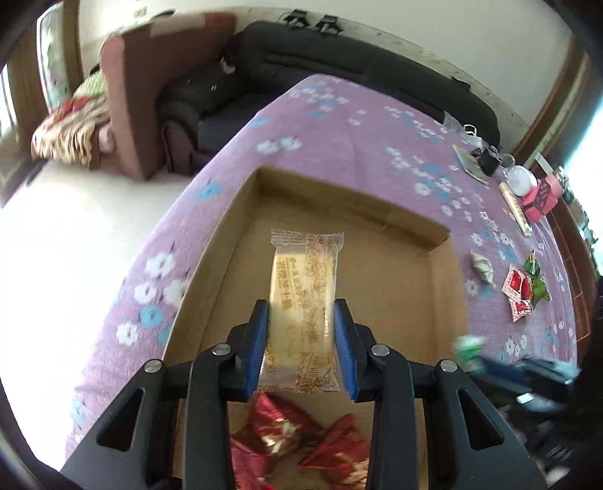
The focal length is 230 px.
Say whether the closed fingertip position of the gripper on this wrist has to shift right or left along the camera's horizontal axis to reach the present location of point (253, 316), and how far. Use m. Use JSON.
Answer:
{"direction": "left", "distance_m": 0.020}

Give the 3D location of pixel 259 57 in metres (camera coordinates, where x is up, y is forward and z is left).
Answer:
(1.098, 0.979, 0.233)

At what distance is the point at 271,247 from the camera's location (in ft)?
0.60

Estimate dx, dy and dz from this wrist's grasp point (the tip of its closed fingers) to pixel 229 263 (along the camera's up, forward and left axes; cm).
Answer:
(2.3, 3.8, 5.2)

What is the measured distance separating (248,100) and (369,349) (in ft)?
4.27

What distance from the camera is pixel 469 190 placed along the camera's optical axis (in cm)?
32.7

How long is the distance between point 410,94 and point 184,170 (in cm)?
137.5

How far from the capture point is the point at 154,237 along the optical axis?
0.17m

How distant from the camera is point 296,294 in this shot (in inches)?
4.53

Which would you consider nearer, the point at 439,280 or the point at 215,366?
the point at 215,366

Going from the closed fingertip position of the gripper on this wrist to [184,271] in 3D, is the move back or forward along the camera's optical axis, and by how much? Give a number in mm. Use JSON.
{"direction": "forward", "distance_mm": 24}

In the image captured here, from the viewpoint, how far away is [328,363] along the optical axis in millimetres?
102

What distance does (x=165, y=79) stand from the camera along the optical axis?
29.91 inches

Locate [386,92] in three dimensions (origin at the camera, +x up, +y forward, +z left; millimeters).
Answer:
(887, 1030, -493)

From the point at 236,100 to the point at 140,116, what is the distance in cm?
51.3

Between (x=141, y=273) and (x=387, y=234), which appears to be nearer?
(x=141, y=273)

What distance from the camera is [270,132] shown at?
10.55 inches

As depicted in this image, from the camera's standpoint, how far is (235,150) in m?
0.24

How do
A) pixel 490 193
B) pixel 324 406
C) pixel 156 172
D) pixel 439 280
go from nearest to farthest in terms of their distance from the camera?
pixel 324 406
pixel 439 280
pixel 490 193
pixel 156 172

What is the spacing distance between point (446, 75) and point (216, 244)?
5.667ft

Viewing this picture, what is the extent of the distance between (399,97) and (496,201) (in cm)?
104.4

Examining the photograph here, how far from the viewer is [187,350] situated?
119 mm

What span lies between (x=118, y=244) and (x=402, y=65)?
182.3 cm

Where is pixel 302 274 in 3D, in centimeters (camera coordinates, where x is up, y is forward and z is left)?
(-1.4, 12.0, -0.2)

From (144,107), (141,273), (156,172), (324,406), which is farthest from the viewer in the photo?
(156,172)

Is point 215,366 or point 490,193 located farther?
point 490,193

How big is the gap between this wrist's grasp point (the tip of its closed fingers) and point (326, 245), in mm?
40
